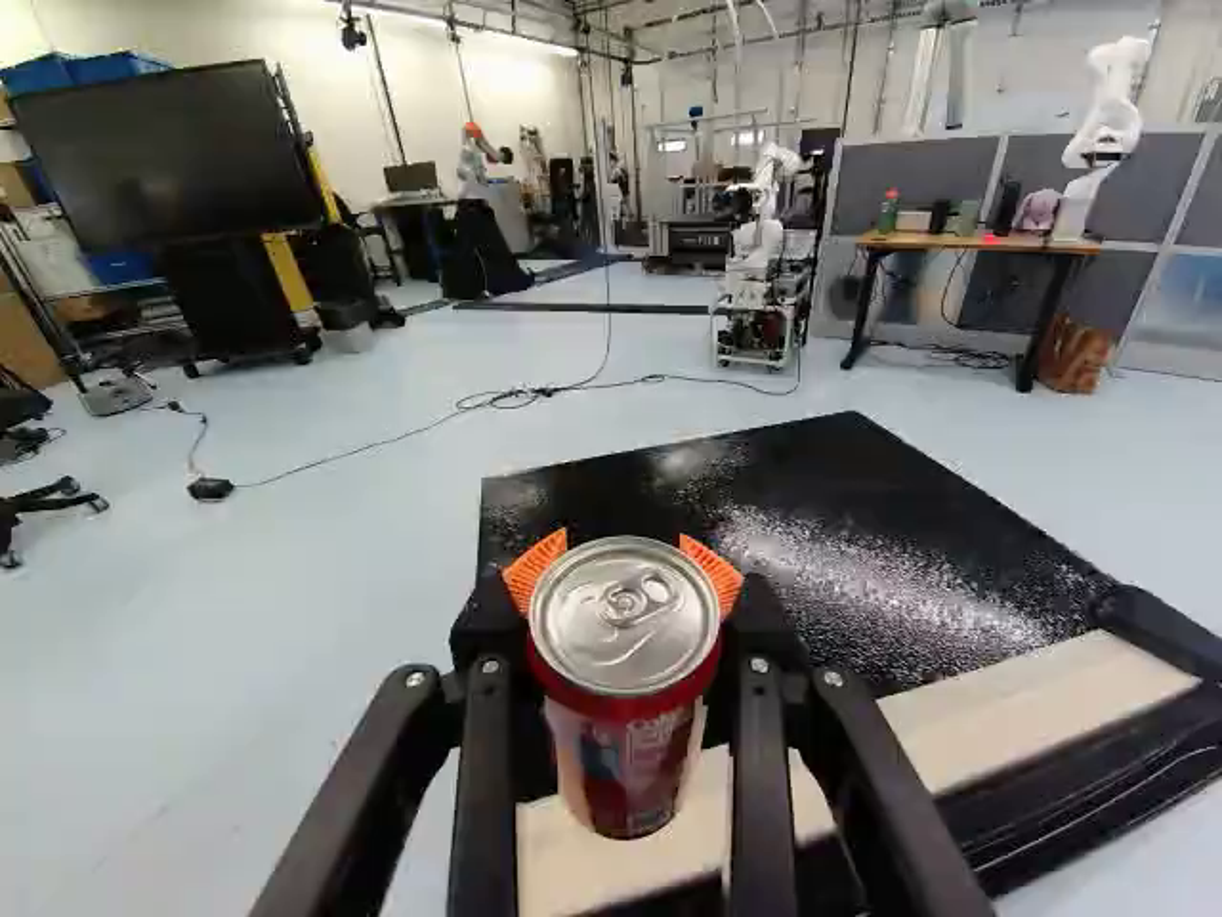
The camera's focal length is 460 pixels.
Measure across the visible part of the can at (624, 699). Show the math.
Actual size: about 10.9 cm
Edges: (624, 537), (624, 837)
Size in the image = 837 - 537 = 300 px
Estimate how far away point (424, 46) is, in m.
5.554
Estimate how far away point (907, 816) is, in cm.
9.0
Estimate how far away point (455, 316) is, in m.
4.579
